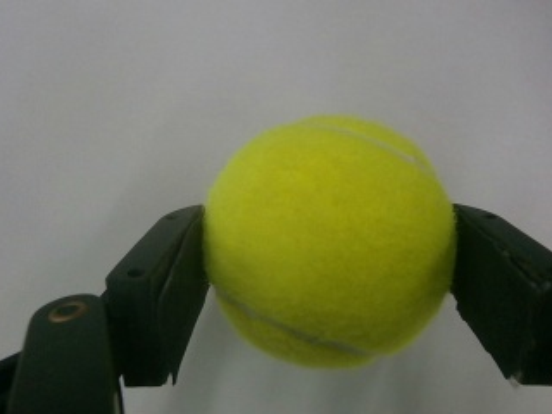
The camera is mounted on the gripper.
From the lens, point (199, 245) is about 84 millimetres away.
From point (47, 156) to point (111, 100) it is 34 millimetres.
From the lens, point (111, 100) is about 161 millimetres away.
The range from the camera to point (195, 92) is 167 millimetres.
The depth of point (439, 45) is 192 millimetres.
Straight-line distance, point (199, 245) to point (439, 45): 176 millimetres.
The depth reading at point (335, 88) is 177 millimetres.
